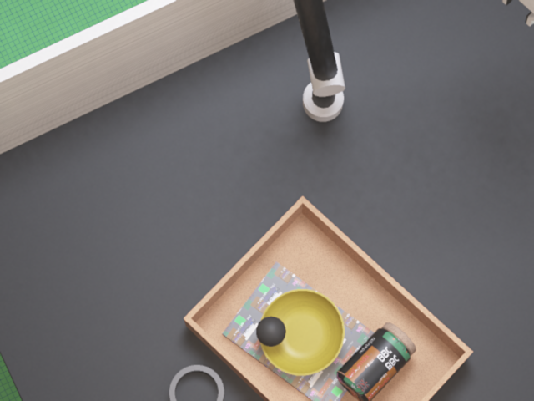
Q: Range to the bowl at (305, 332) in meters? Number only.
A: 2.54
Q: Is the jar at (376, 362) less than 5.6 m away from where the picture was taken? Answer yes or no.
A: yes
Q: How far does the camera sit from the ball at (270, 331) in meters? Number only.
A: 2.47
